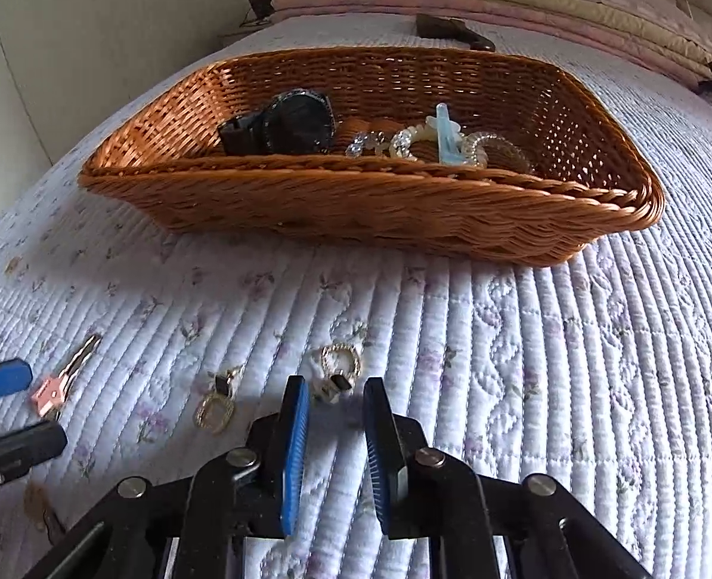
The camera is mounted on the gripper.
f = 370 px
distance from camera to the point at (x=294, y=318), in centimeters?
15.6 cm
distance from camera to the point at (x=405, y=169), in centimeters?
11.9 cm
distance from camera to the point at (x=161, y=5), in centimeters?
97.7 cm
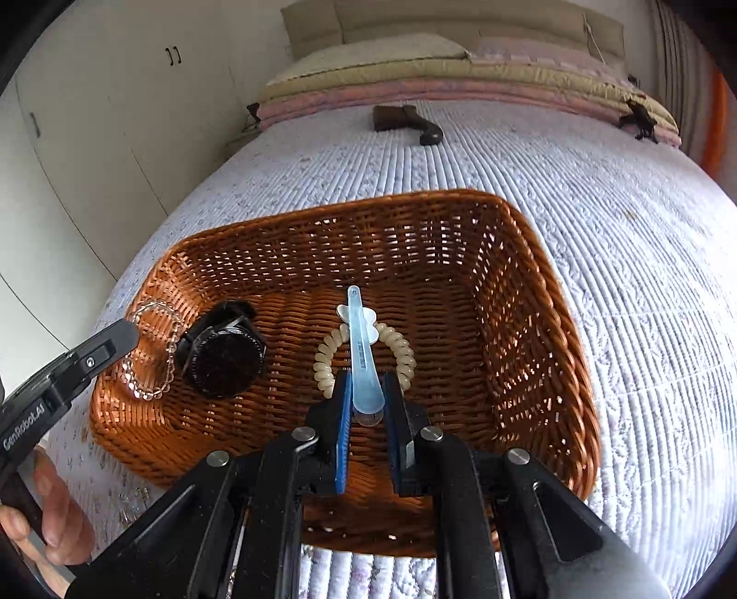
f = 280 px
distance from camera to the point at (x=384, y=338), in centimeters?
16.0 cm
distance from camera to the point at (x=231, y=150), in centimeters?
134.1 cm
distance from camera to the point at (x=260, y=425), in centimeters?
15.1 cm
